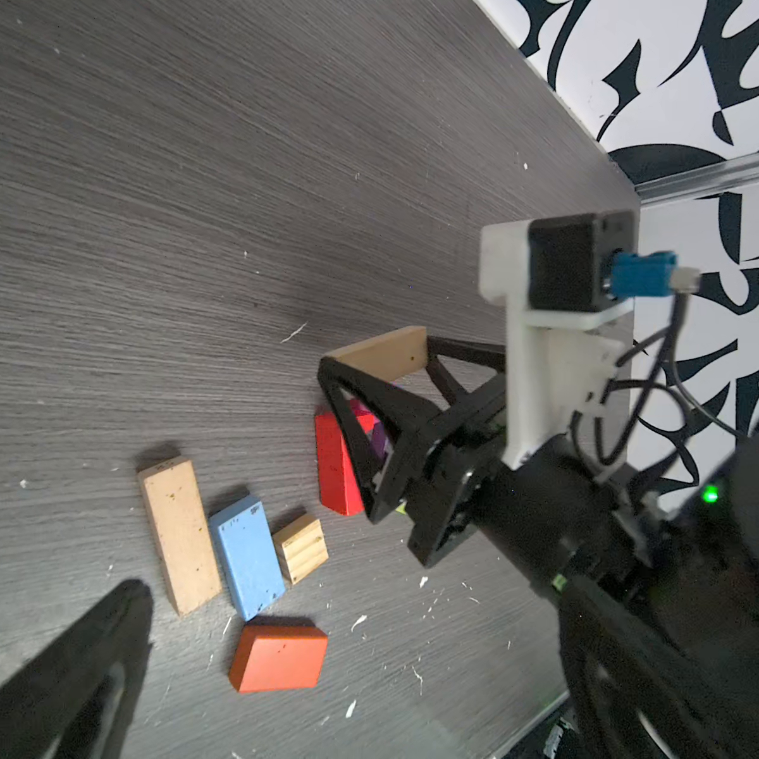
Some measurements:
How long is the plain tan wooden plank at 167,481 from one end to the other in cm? 7.9
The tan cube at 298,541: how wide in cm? 3.2
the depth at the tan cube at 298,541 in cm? 27.3
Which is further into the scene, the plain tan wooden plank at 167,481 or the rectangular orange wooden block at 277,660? rectangular orange wooden block
